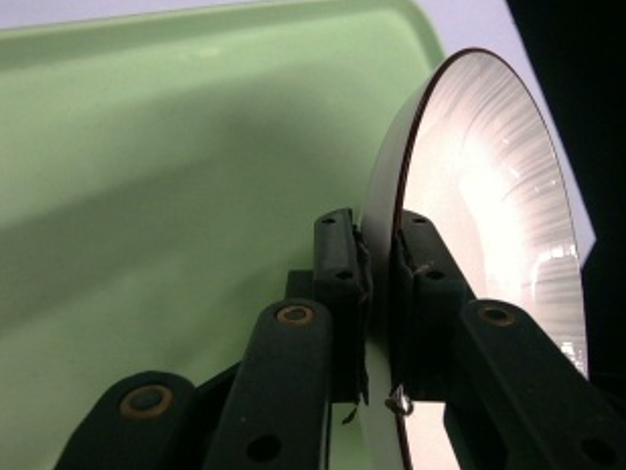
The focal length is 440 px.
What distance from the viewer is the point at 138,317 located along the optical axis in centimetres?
15.2

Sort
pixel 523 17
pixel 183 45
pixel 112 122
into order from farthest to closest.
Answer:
pixel 523 17
pixel 183 45
pixel 112 122

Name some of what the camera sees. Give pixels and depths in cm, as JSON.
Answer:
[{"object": "tray", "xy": [100, 173], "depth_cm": 15.2}, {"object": "plate", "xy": [485, 193], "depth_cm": 20.1}]

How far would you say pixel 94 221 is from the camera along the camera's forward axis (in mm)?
148

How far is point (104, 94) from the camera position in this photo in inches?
6.20

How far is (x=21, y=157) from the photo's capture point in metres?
0.138

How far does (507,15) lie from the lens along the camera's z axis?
16.83 inches

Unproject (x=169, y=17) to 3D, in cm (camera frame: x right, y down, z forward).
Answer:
(-5.5, -8.4, 16.9)

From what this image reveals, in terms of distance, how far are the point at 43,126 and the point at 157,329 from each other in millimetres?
76

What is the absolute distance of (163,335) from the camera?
0.511 feet

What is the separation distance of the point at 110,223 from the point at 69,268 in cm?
1.9

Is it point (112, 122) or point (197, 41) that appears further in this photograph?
point (197, 41)

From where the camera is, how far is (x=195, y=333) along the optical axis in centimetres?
16.3

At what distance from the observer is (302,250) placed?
20.3cm

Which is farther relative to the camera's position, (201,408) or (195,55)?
(195,55)

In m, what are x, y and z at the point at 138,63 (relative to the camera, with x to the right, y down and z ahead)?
(-0.066, -0.065, 0.168)

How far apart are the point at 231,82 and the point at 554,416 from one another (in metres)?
0.181

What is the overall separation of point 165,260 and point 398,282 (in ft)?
0.338
